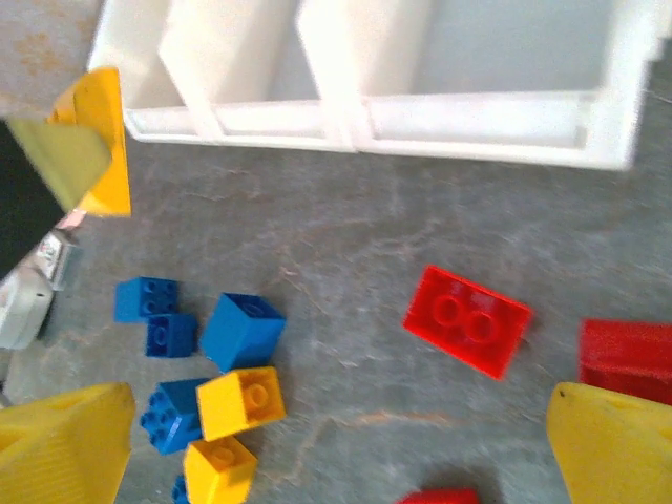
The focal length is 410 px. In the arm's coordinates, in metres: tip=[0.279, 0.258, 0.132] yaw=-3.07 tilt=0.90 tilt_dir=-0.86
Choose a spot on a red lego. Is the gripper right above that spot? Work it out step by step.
Red lego: at (467, 320)
Where the gripper would land: (480, 376)
Gap right in the image ≈ -0.003 m
Gap up in the image ≈ 0.022 m
Image right, in the arm's axes = (cos(yaw), sin(yaw)) = (cos(-3.07), sin(-3.07)) = (-0.997, -0.072)
Image up, in the arm's axes = (-sin(yaw), cos(yaw)) = (0.072, -0.997)
Move = gap right * image right + gap up * image up = -0.003 * (-0.997, -0.072) + 0.022 * (0.072, -0.997) = (0.005, -0.022) m
New position = tip + move = (0.279, 0.258) + (0.005, -0.022) = (0.284, 0.236) m
Length of the move = sqrt(0.005^2 + (-0.022)^2) = 0.023 m
Lined up (within 0.02 m)? 0.023 >= 0.02, so no
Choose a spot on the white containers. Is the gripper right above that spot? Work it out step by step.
White containers: at (473, 117)
Where the gripper would land: (480, 376)
Gap right in the image ≈ 0.012 m
Gap up in the image ≈ 0.102 m
Image right, in the arm's axes = (cos(yaw), sin(yaw)) = (cos(-3.07), sin(-3.07)) = (-0.997, -0.072)
Image up, in the arm's axes = (-sin(yaw), cos(yaw)) = (0.072, -0.997)
Move = gap right * image right + gap up * image up = 0.012 * (-0.997, -0.072) + 0.102 * (0.072, -0.997) = (-0.005, -0.103) m
New position = tip + move = (0.279, 0.258) + (-0.005, -0.103) = (0.274, 0.155) m
Length of the move = sqrt((-0.005)^2 + (-0.103)^2) = 0.103 m
Lined up (within 0.02 m)? 0.103 >= 0.02, so no
